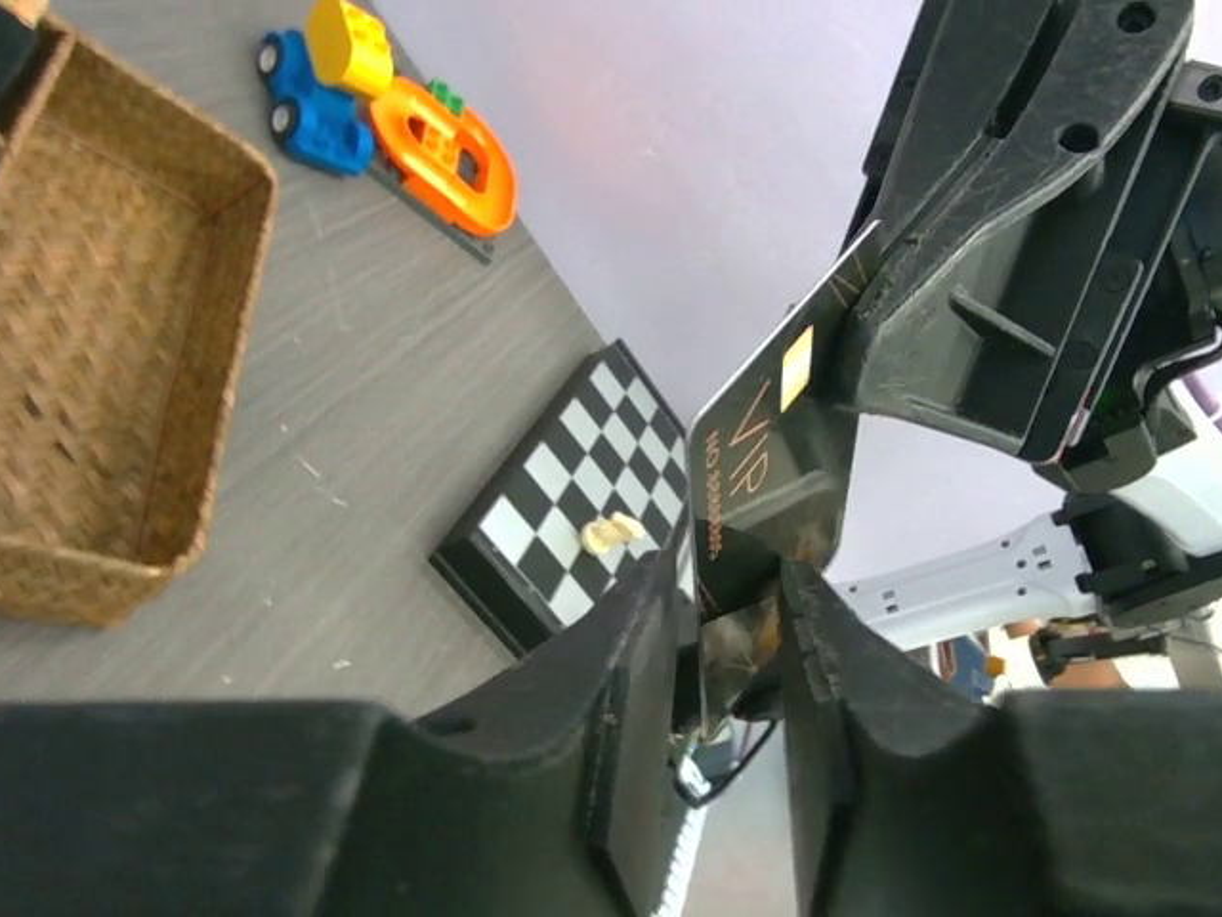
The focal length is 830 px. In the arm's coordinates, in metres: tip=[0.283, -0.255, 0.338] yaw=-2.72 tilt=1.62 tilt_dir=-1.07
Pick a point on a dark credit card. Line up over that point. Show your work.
Dark credit card: pixel (774, 438)
Spot straight below the gripper: (719, 562)
Error right in the picture ≈ -0.018 m, after correcting for the viewing angle (in raw pixels, the point is right of the landing spot)
Error up in the picture ≈ 0.002 m
Picture right, in the arm's axes = (cos(yaw), sin(yaw)) = (cos(-2.72), sin(-2.72)) = (-0.912, -0.409)
Picture up, in the arm's axes = (-sin(yaw), cos(yaw)) = (0.409, -0.912)
Move = error right · picture right + error up · picture up = -0.018 · (-0.912, -0.409) + 0.002 · (0.409, -0.912) = (0.017, 0.006) m
New position = tip + move = (0.283, -0.255) + (0.017, 0.006) = (0.300, -0.249) m
Length of the move = √(0.017² + 0.006²) = 0.018 m
Lined up before the move (within 0.02 m)? 0.018 < 0.02, so yes
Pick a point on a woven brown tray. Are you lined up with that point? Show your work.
Woven brown tray: pixel (98, 277)
Spot straight below the gripper: (719, 562)
Error right in the picture ≈ -0.097 m
Error up in the picture ≈ 0.260 m
Picture right, in the arm's axes = (cos(yaw), sin(yaw)) = (cos(-2.72), sin(-2.72)) = (-0.912, -0.409)
Picture up, in the arm's axes = (-sin(yaw), cos(yaw)) = (0.409, -0.912)
Move = error right · picture right + error up · picture up = -0.097 · (-0.912, -0.409) + 0.260 · (0.409, -0.912) = (0.195, -0.197) m
New position = tip + move = (0.283, -0.255) + (0.195, -0.197) = (0.478, -0.452) m
Length of the move = √(0.195² + (-0.197)²) = 0.277 m
Lined up (within 0.02 m)? 0.277 ≥ 0.02, so no
